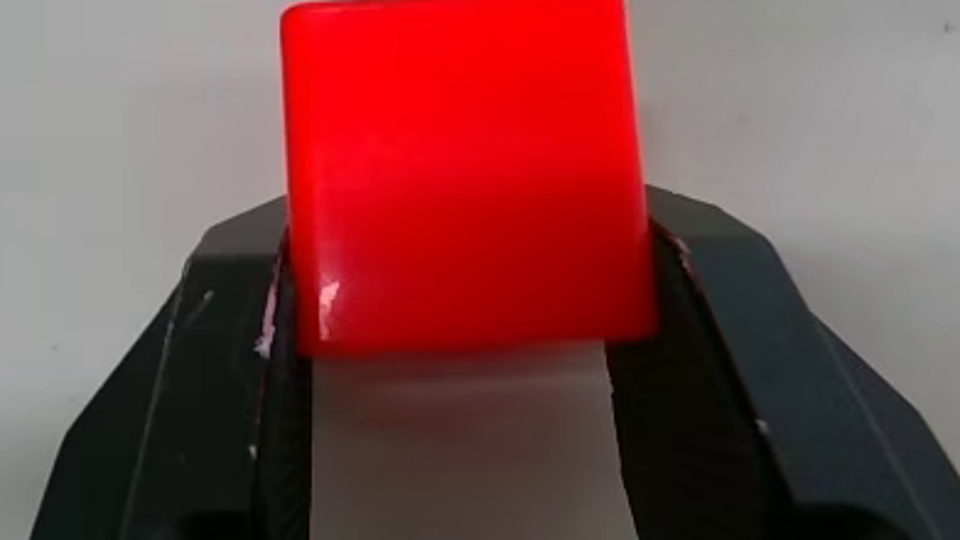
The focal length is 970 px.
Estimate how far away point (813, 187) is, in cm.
10.2
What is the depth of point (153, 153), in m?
0.105
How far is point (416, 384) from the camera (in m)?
0.093
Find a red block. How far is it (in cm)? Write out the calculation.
Position in the image: (465, 153)
Opposite edges: (292, 181), (640, 161)
Apparent size = √((640 − 292)² + (181 − 161)²) = 349 px
True size ≈ 2.8 cm
Depth = focal length × true size ÷ apparent size = 970 × 2.8 ÷ 349 = 7.8 cm
